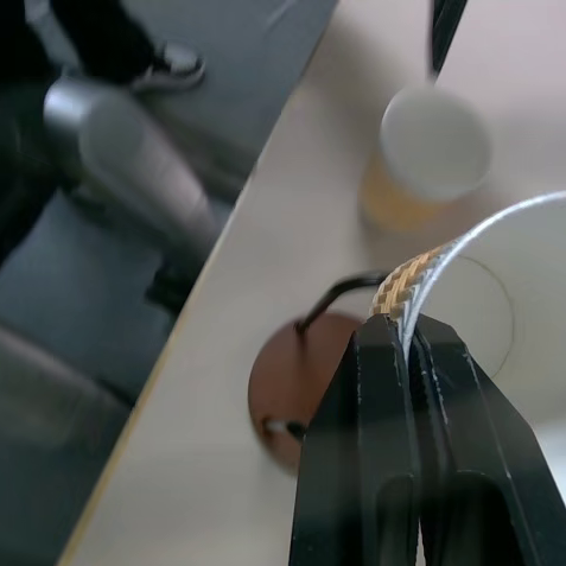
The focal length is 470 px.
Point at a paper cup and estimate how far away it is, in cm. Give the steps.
Location: (426, 127)
Endpoints: (407, 229), (450, 95)
Size in pixels = √((450 - 407)² + (229 - 95)²) = 141 px
Real size ≈ 9.5 cm
Depth = focal length × real size / size in pixels = 470 × 9.5 / 141 = 31.7 cm
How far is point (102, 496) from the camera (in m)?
0.26
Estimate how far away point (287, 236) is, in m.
0.33
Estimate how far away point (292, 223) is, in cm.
33.2
